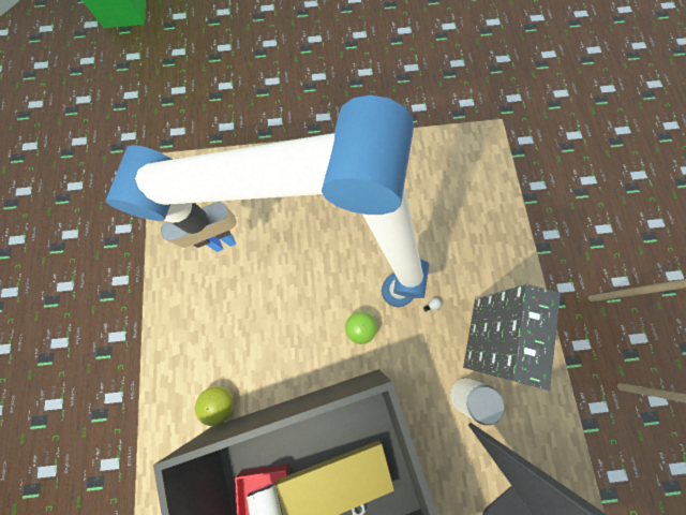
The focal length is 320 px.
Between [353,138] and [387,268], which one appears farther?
[387,268]

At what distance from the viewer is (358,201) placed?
24.5cm

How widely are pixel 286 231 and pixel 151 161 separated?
485 mm

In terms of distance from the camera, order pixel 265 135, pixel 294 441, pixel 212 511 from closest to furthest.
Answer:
pixel 212 511, pixel 294 441, pixel 265 135

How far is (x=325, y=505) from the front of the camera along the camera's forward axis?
62.1 cm

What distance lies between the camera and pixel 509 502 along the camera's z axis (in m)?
0.677

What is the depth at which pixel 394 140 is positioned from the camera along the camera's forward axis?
0.223 metres

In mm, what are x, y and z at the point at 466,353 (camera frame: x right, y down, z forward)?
(285, 221, 749)

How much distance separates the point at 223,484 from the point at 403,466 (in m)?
0.383

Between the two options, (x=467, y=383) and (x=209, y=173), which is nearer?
(x=209, y=173)

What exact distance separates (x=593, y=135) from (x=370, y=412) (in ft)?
6.005

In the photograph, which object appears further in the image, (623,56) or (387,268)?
(623,56)

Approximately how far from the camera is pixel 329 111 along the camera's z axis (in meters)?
1.723

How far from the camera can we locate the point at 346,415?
2.381 feet

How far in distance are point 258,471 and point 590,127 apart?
2097 millimetres

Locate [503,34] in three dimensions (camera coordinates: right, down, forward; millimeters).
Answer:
(903, -1254, 1831)

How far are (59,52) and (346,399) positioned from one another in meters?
2.488

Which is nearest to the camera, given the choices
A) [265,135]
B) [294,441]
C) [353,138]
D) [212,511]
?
[353,138]

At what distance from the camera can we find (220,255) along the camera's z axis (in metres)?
0.820

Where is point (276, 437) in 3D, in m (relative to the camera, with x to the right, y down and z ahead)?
(-0.148, 0.396, 0.717)

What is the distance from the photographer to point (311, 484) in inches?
24.50

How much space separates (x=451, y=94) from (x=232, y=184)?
1.794 m

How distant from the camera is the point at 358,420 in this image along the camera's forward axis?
72.3cm
